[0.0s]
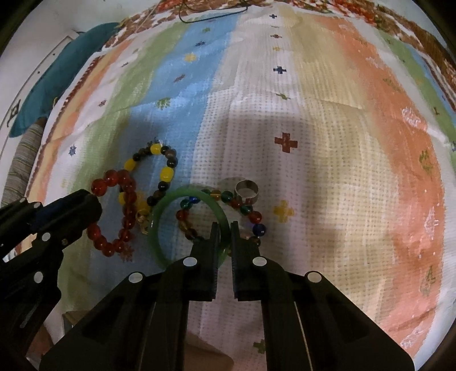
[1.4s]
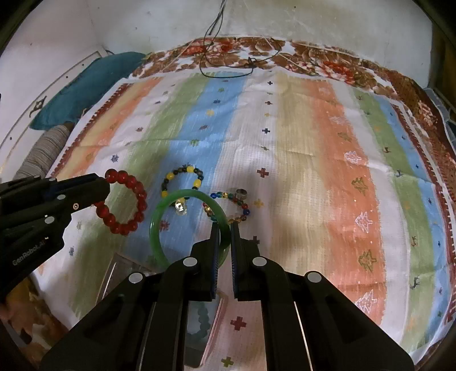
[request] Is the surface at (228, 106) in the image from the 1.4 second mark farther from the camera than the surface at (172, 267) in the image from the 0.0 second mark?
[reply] yes
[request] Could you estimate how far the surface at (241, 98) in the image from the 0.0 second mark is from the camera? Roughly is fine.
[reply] approximately 16 centimeters
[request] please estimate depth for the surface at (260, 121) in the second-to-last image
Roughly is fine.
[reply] approximately 15 centimeters
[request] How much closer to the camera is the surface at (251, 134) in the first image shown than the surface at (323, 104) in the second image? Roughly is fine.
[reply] 24 centimeters
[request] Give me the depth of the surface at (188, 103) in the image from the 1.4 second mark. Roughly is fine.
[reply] approximately 43 centimeters
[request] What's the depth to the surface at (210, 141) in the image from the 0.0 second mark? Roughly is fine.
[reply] approximately 16 centimeters
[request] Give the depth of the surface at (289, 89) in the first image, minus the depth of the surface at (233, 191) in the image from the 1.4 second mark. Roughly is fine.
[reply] -12 centimeters
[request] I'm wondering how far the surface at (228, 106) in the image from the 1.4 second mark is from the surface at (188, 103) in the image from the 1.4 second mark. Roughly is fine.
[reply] approximately 11 centimeters
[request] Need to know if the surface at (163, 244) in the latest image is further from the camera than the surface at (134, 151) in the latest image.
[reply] no
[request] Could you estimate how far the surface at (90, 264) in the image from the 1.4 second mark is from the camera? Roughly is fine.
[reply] approximately 21 centimeters
